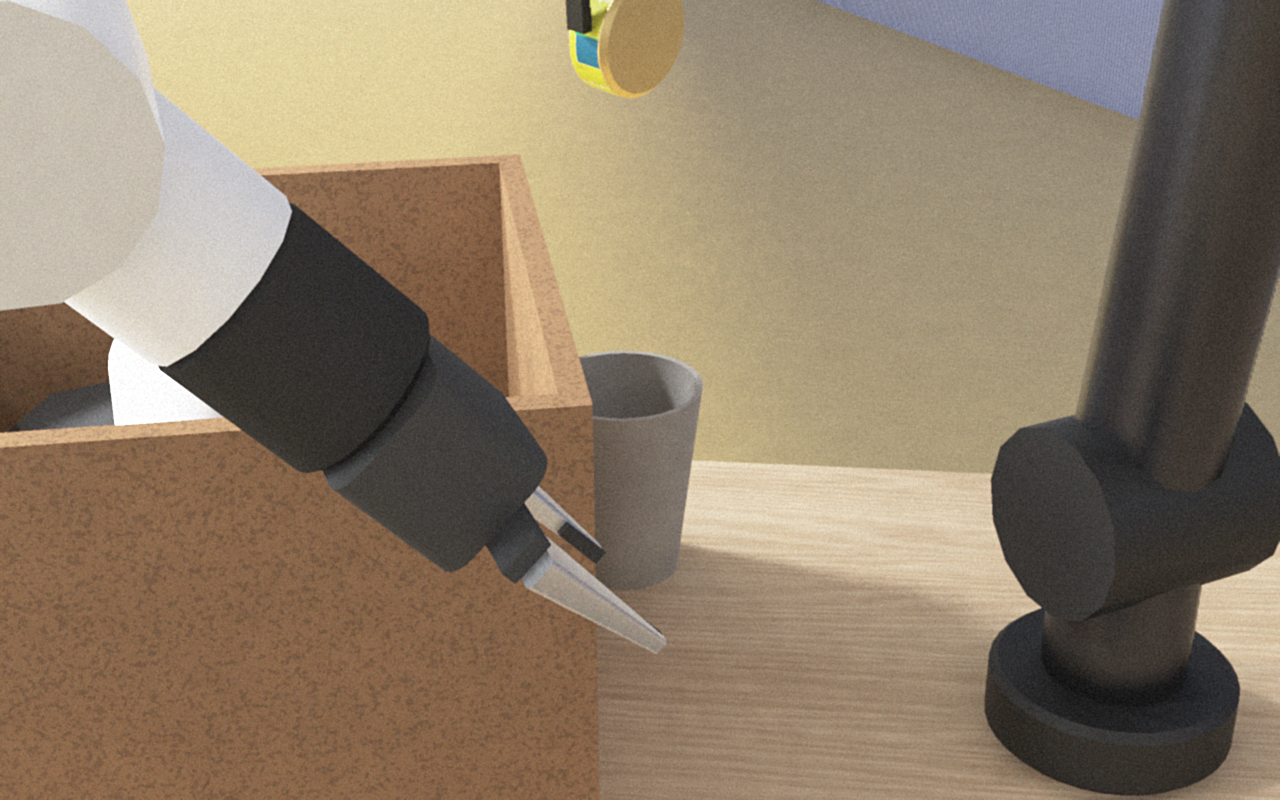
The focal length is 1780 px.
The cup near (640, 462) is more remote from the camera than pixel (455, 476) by 17 in.
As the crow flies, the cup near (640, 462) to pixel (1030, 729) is 9 in.
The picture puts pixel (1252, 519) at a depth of 31 in.
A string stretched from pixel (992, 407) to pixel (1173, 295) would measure 78 in.
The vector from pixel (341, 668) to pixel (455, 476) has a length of 10 in.
